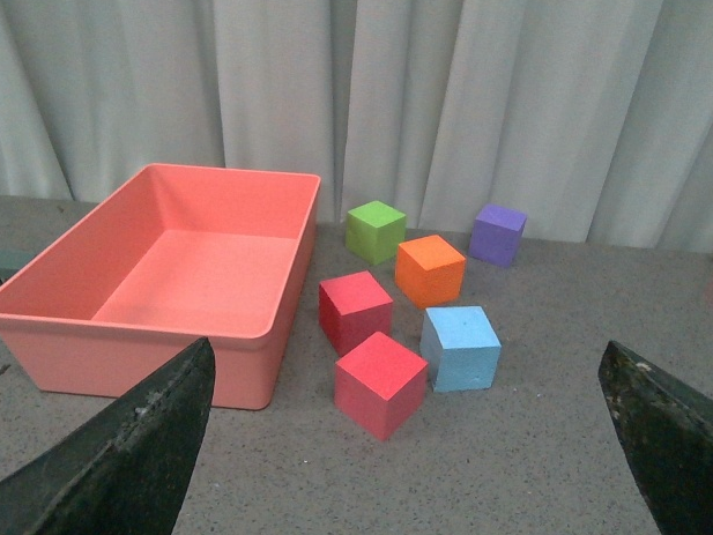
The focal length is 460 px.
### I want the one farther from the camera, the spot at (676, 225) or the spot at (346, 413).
The spot at (676, 225).

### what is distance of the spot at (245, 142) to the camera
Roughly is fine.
695 millimetres.

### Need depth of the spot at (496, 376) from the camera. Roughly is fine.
479 millimetres.

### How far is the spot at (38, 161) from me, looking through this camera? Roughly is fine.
737 millimetres.

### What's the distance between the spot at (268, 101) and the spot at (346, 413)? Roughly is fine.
450 millimetres.

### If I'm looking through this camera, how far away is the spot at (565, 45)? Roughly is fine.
580 millimetres.

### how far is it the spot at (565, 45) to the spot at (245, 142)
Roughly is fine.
457 millimetres.

